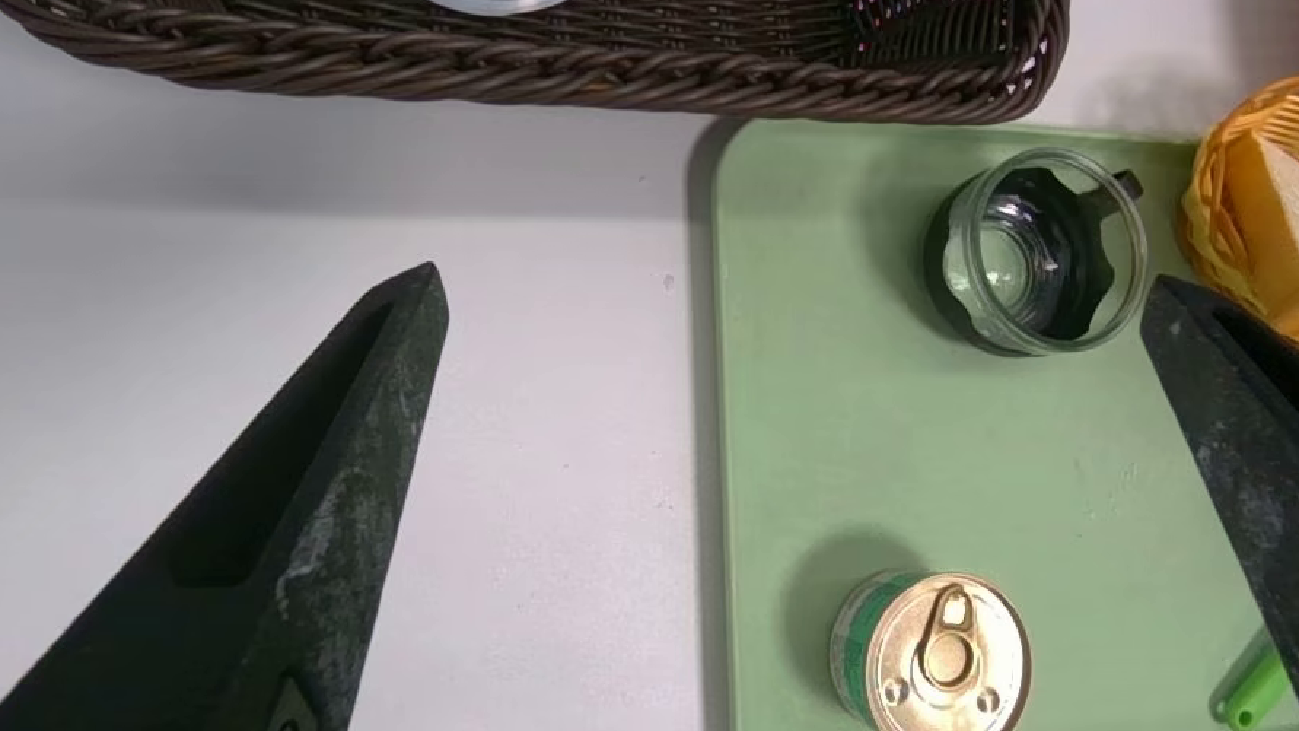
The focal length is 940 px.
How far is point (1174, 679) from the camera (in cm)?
39.2
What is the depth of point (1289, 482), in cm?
8.9
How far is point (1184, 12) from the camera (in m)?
0.45
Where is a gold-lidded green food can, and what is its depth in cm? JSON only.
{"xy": [930, 648], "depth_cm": 32.6}
